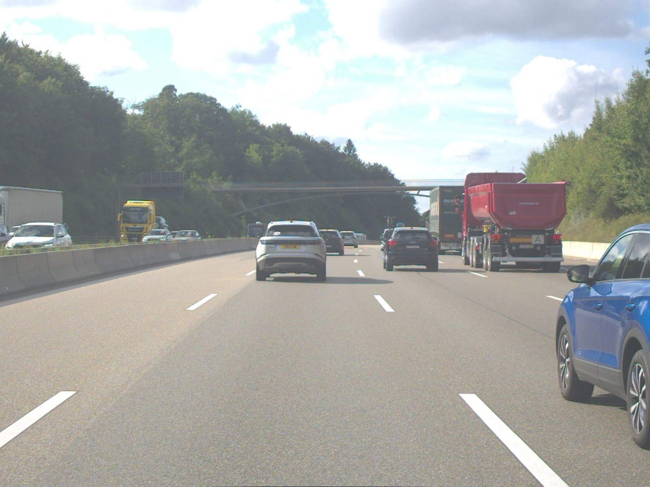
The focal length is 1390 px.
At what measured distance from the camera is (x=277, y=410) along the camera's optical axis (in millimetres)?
11414

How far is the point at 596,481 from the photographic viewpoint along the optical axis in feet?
27.3

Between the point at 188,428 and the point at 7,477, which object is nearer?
the point at 7,477

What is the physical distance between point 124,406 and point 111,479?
3.24 metres

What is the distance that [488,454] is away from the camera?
919cm

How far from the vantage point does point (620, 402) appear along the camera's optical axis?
10371 mm

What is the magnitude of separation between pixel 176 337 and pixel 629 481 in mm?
11015

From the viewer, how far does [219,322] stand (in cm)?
2130

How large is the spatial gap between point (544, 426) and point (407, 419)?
1.07 m

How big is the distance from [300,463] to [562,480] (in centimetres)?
165

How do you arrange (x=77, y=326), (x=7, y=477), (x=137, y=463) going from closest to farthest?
1. (x=7, y=477)
2. (x=137, y=463)
3. (x=77, y=326)

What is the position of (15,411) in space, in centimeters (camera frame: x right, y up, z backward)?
(-250, -135, -1122)

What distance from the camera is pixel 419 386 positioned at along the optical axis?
13.1 meters

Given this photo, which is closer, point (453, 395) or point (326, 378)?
point (453, 395)

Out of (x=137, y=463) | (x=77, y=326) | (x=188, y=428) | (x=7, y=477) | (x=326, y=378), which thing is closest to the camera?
(x=7, y=477)

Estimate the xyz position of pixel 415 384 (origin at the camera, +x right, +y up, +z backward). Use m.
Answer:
(0.85, -1.33, -13.14)

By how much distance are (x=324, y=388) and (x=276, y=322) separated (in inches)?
338

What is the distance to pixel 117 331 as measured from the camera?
19347mm

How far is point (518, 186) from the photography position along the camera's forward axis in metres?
45.7

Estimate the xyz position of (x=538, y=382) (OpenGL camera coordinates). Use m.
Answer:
(2.09, -1.35, -13.69)

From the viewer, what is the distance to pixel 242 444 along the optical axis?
9.64m

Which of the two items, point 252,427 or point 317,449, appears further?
point 252,427

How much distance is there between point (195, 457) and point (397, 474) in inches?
53.0
